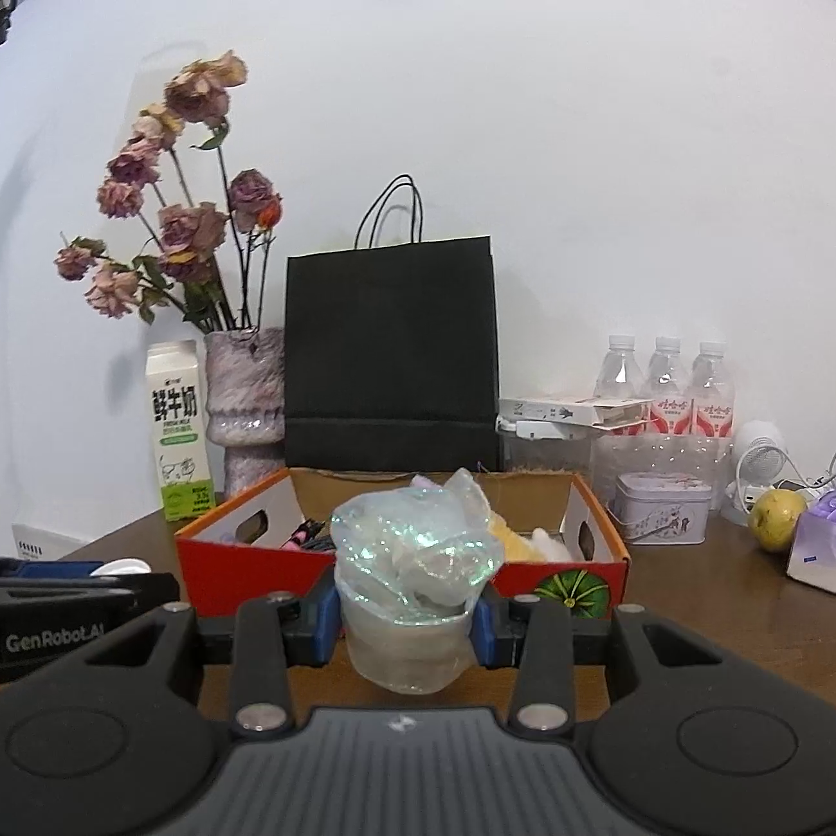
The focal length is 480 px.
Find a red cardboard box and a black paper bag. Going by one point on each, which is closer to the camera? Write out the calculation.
Red cardboard box: pixel (233, 558), depth ≈ 33.0 cm
Black paper bag: pixel (390, 332), depth ≈ 52.7 cm
Depths: 33.0 < 52.7
Answer: red cardboard box
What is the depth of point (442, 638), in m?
0.114
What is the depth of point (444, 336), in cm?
50.8
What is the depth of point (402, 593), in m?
0.116
